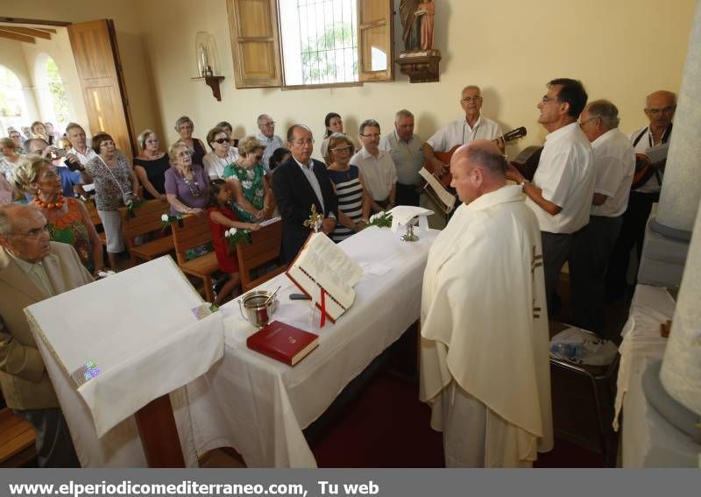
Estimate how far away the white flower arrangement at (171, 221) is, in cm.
426.2
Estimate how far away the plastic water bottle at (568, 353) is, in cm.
311.3
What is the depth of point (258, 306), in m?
2.020
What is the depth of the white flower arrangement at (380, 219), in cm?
336.9
